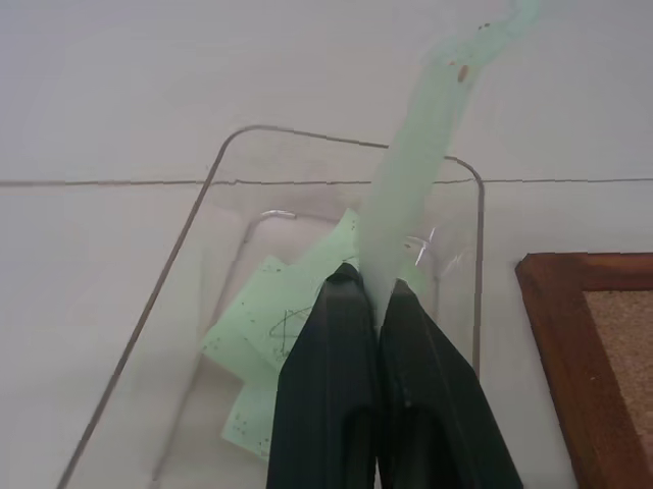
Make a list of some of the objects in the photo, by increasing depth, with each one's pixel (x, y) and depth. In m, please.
- green paper piece: [249, 424], 0.151 m
- green paper piece: [223, 343], 0.167 m
- wooden framed cork board: [591, 316], 0.173 m

